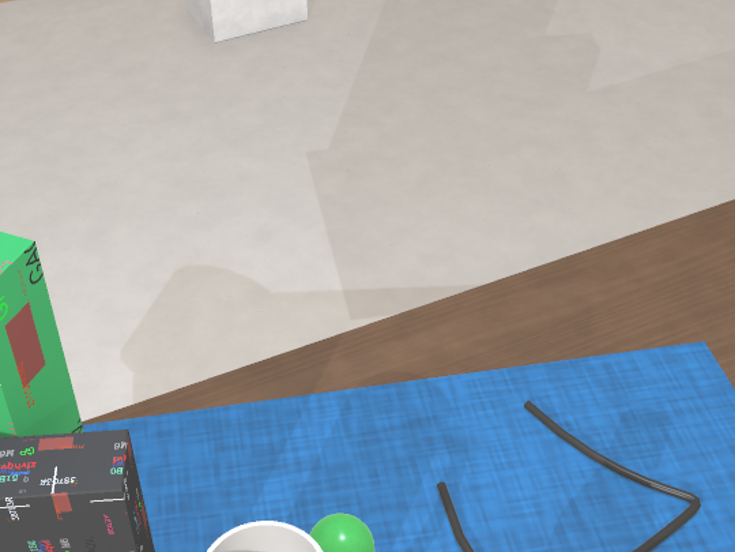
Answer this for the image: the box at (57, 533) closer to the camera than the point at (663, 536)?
yes
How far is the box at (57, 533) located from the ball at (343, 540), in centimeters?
18.9
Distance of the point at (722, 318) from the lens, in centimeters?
87.2
